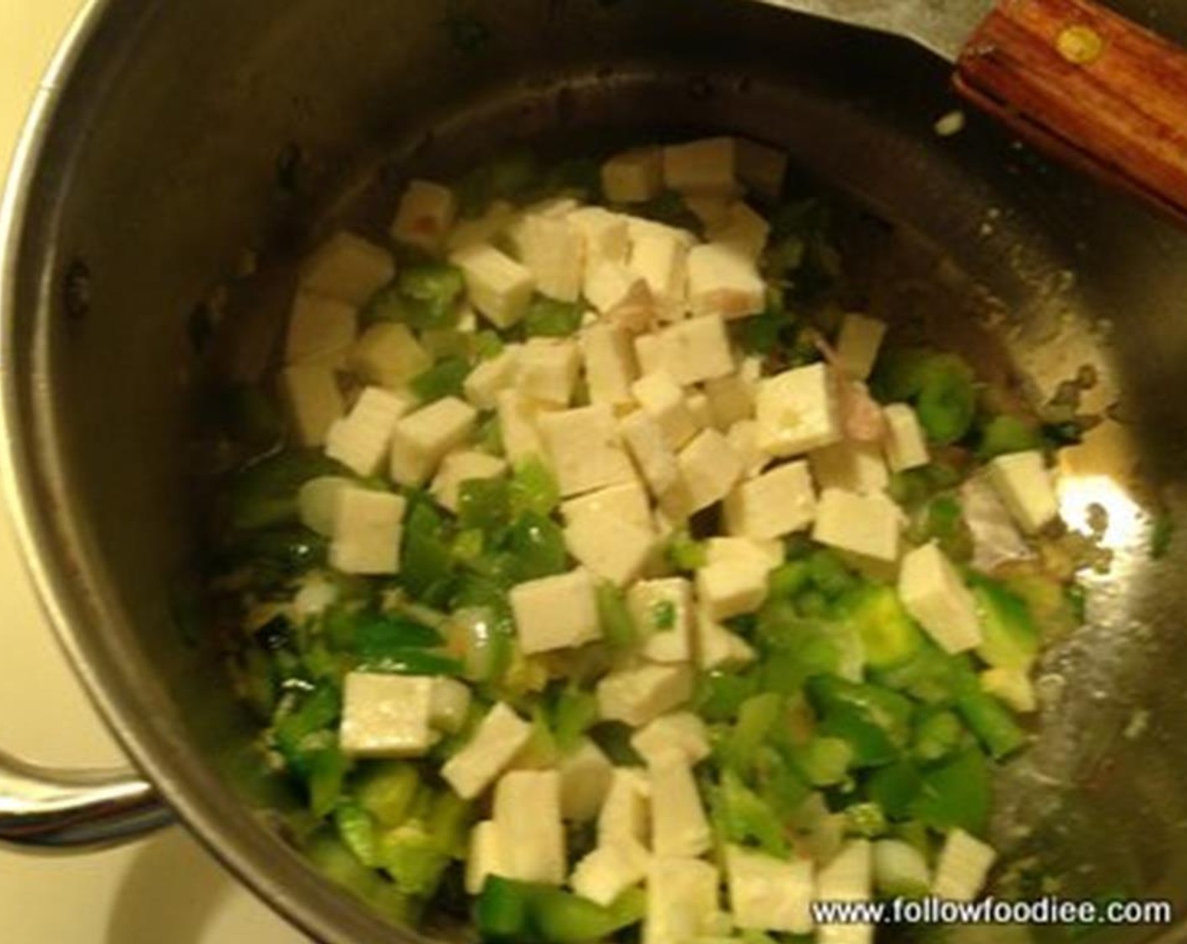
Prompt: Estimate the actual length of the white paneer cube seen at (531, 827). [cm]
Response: 1.8 centimetres end to end.

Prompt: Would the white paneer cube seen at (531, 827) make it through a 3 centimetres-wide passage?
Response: yes

